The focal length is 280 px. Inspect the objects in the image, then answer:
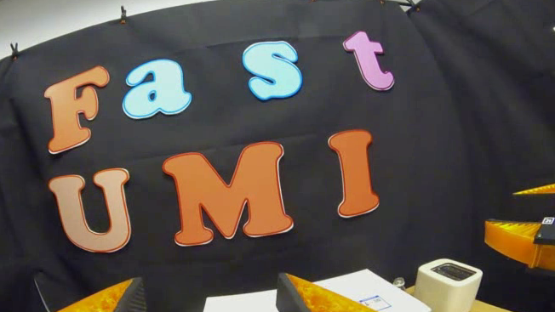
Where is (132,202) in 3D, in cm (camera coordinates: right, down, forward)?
(-42.9, 16.3, 71.9)

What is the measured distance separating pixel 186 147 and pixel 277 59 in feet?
1.485

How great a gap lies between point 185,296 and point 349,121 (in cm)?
83.6

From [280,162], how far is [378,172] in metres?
0.345

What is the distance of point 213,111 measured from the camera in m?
0.811

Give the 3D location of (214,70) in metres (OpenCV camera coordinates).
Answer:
(-0.194, -0.321, 0.830)

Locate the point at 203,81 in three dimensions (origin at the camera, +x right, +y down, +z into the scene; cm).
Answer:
(-22.8, -27.6, 81.8)

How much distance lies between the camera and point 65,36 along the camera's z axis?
2.467 feet

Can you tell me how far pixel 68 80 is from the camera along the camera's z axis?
2.386 feet

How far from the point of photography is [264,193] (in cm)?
80.0

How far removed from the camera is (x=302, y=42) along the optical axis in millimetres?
896

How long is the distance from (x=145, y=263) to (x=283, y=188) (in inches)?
20.04

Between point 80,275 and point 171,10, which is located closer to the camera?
point 80,275

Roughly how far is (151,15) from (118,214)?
850 mm

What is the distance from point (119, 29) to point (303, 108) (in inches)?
30.01

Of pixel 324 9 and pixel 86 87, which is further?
pixel 324 9

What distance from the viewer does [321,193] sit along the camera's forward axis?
2.747 ft

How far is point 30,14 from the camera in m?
0.801

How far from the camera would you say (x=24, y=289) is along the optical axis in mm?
512

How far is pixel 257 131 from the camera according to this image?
817 mm

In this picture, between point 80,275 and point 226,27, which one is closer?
point 80,275
